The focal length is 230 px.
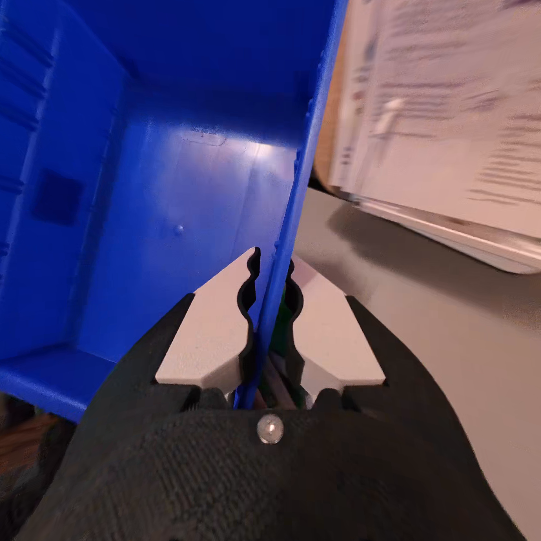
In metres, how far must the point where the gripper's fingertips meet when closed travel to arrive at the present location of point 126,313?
0.157

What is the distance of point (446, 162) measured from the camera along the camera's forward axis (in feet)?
0.649

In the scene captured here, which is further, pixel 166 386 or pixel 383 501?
pixel 166 386

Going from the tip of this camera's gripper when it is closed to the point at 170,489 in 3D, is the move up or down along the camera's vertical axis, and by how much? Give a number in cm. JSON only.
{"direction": "down", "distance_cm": 5.4}

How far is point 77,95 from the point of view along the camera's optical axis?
7.28 inches

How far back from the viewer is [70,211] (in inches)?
8.03

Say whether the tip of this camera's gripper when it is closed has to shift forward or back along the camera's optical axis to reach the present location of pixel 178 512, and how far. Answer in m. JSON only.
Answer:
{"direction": "back", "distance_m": 0.114}

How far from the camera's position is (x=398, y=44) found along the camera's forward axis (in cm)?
17.7

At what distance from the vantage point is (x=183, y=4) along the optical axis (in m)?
0.149

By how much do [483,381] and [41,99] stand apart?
1.587 ft

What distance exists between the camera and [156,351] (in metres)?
0.071

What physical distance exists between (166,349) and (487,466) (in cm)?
34.8

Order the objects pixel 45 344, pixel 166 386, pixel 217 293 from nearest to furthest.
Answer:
pixel 166 386 → pixel 217 293 → pixel 45 344

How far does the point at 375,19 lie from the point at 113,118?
0.238 metres

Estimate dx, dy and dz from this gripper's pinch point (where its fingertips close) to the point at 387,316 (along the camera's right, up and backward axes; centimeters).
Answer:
(15.9, -7.7, -15.5)

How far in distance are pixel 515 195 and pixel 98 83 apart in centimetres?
35.9

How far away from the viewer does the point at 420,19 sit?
16.2 centimetres

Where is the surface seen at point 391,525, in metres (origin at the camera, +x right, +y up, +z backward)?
(0.020, -0.043, -0.038)

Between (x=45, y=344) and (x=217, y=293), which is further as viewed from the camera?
(x=45, y=344)

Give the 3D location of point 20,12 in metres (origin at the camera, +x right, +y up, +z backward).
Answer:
(-0.159, 0.164, -0.144)

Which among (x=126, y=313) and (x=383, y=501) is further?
(x=126, y=313)

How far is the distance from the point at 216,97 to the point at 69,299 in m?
0.232

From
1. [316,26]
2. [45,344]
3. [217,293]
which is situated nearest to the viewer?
[217,293]

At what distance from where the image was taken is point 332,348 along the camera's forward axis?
0.072 meters

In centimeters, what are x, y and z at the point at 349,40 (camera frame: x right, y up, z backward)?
(6.8, 19.7, -19.4)

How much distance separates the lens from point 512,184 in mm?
180
